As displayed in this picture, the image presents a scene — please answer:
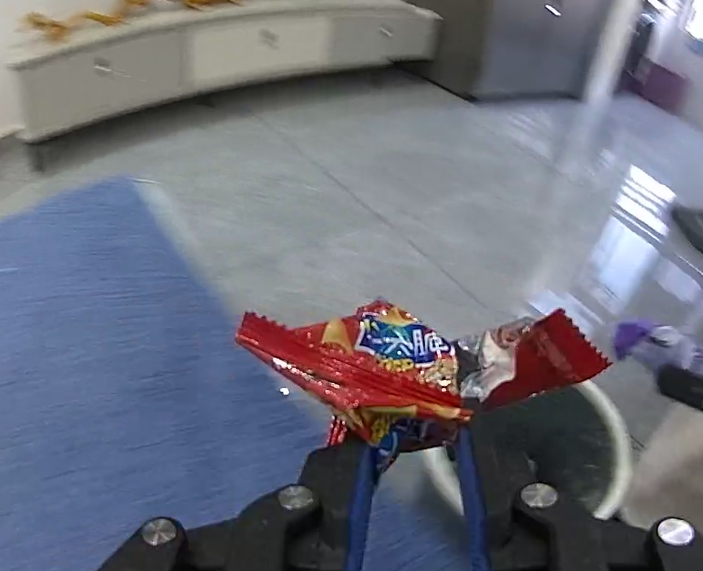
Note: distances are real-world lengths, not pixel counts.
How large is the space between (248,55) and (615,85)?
2372mm

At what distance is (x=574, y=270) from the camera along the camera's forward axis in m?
1.092

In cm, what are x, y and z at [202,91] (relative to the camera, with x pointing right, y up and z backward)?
(-57.2, 71.2, -151.2)

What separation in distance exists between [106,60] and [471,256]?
4.344 feet

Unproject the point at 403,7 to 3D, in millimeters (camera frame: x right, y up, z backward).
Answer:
(197, 1272, -1785)

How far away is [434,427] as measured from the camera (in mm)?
111

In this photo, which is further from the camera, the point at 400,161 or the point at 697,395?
the point at 400,161

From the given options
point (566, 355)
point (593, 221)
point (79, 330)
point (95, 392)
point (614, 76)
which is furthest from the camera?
point (614, 76)

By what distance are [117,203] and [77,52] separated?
1256 millimetres

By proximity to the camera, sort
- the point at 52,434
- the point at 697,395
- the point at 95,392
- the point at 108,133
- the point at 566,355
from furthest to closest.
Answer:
the point at 108,133 → the point at 95,392 → the point at 52,434 → the point at 697,395 → the point at 566,355

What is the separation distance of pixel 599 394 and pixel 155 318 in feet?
1.603

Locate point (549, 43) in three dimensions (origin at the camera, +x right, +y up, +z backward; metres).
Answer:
(0.961, 1.250, -1.905)

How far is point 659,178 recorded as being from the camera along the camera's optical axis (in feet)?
5.511

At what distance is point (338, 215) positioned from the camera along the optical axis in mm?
1178

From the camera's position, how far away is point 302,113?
1.666 m

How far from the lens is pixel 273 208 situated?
117.5cm

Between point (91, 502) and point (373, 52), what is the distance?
6.530 ft

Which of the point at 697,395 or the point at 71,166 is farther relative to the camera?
the point at 71,166

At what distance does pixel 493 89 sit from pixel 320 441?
2.086 m

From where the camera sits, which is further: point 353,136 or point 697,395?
point 353,136

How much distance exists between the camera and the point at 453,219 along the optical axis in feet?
3.963

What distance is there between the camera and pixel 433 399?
0.376 ft

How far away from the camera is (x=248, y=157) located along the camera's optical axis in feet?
4.531
